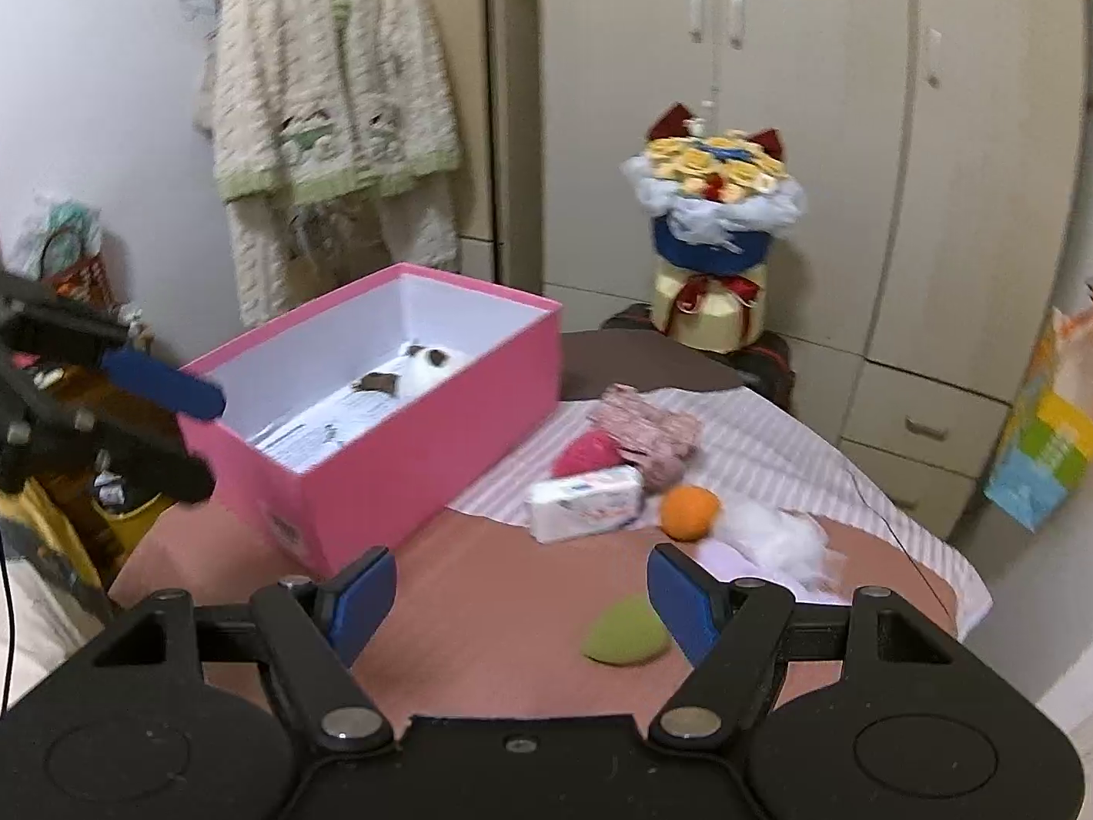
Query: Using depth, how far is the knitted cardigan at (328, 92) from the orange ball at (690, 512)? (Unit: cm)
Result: 105.5 cm
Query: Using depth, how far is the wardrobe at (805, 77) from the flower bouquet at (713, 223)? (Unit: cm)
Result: 38.2 cm
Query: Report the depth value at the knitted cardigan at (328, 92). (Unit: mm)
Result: 965 mm
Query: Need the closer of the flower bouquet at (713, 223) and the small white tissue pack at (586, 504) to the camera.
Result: the small white tissue pack
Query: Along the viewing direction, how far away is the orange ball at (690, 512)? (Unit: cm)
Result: 39.7 cm
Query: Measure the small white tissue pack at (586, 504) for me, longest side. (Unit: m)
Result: 0.087 m
